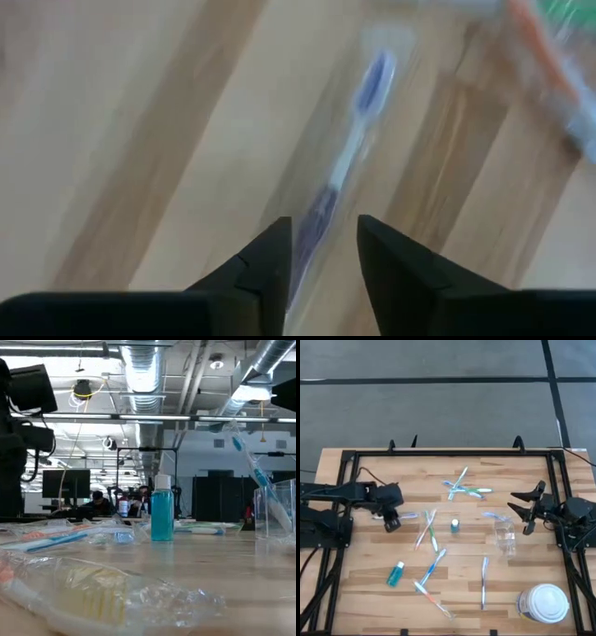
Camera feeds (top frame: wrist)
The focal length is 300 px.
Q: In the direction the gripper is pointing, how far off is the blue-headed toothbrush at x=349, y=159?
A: 2 inches
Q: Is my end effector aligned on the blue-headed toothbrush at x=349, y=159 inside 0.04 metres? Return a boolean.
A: true
